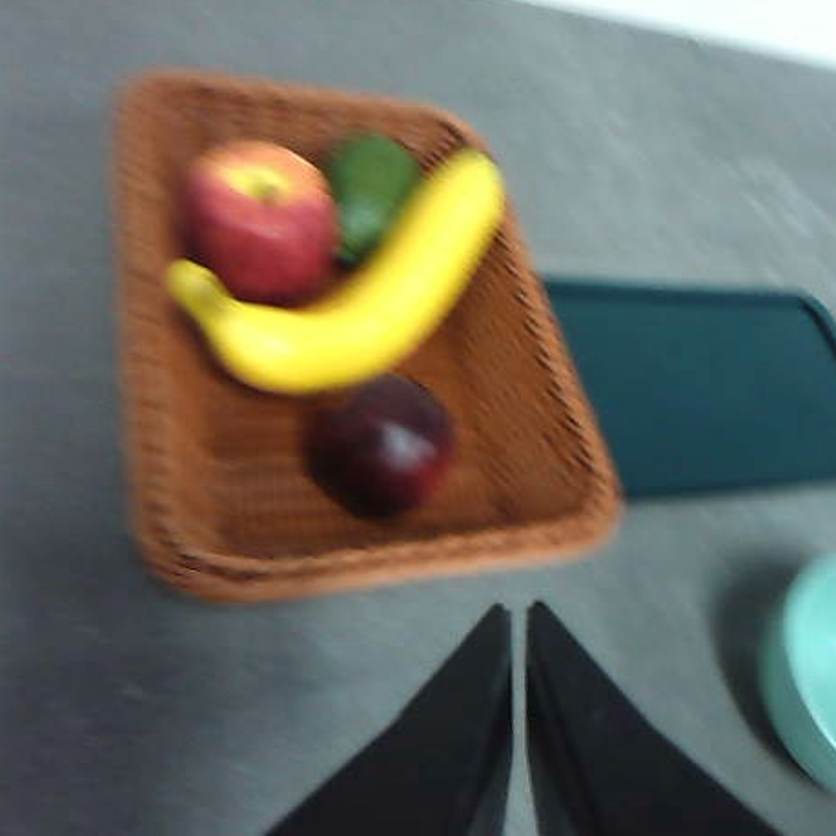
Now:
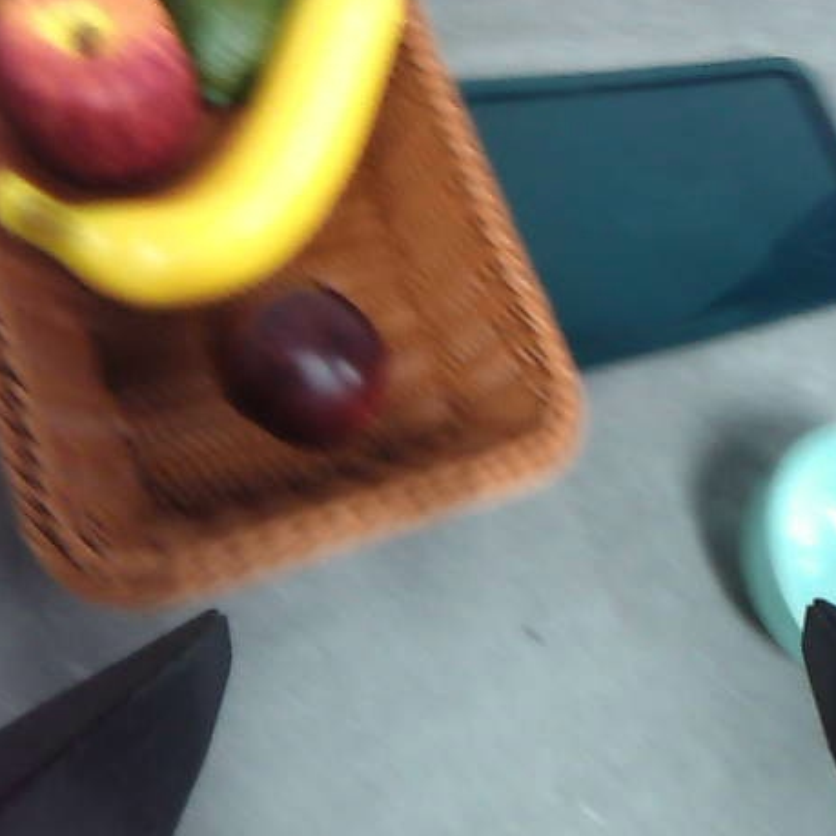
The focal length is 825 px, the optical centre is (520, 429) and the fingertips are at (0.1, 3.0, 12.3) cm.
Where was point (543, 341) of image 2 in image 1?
[589, 446]
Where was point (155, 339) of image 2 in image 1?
[258, 426]
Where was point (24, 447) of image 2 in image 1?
[155, 458]
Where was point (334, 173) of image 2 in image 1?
[428, 313]
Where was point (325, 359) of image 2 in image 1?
[407, 431]
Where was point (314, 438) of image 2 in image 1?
[381, 507]
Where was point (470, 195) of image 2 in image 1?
[538, 336]
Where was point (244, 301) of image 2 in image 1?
[338, 398]
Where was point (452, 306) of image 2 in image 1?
[510, 425]
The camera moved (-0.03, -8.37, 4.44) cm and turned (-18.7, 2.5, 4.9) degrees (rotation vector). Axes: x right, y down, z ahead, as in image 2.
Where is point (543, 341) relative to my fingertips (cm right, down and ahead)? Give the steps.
Match in image 1: (589, 446)
Lens distortion: small
Corrected for the turn = (589, 446) rotated by (18.7, -2.5, -4.9) degrees = (544, 164)
Disparity in y = 164 - 341 = -177 px
Pixels from centre = 164 - 429 = -265 px
Depth = (focal length * move down - pixels from centre * move ahead) / disparity = (825 * (-8.37) - (-265) * 4.44) / (-177) = (-6905.25 - (-1176.6)) / (-177) = -5728.65 / (-177) = 32.4 cm
Right of the camera = (x - centre x) * depth / focal length = (543 - 520) * 32.4 / 825 = 0.9 cm
Down from the camera = (y - centre y) * depth / focal length = (341 - 429) * 32.4 / 825 = -3.5 cm
Offset = (right, down, depth) - fingertips = (0.9, -3.5, 32.4) - (0.1, 3.0, 12.3) = (0.8, -6.5, 20.1) cm
Between the fingers? no
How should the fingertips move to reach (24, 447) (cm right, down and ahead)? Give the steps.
Match in image 1: (155, 458)
Lens distortion: small
Corrected for the turn = (155, 458) rotated by (18.7, -2.5, -4.9) degrees = (88, 215)
Disparity in y = 215 - 447 = -232 px
Pixels from centre = 215 - 429 = -214 px
Depth = (focal length * move down - pixels from centre * move ahead) / disparity = (825 * (-8.37) - (-214) * 4.44) / (-232) = (-6905.25 - (-950.16)) / (-232) = -5955.09 / (-232) = 25.7 cm
Right of the camera ~ -15.3 cm
Down from the camera ~ 0.6 cm
Offset = (right, down, depth) - fingertips = (-15.3, 0.6, 25.7) - (0.1, 3.0, 12.3) = (-15.4, -2.4, 13.4) cm
Between the fingers? no
